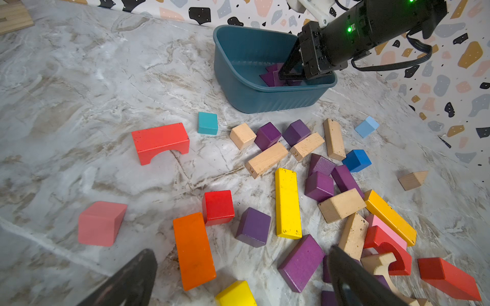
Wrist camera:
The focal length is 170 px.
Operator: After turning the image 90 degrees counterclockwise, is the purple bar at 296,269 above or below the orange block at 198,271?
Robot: above
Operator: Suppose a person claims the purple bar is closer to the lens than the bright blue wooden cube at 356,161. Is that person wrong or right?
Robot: right
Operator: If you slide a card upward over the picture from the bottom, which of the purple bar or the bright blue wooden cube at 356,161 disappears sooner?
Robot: the purple bar
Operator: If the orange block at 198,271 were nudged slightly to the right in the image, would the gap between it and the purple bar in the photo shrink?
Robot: yes
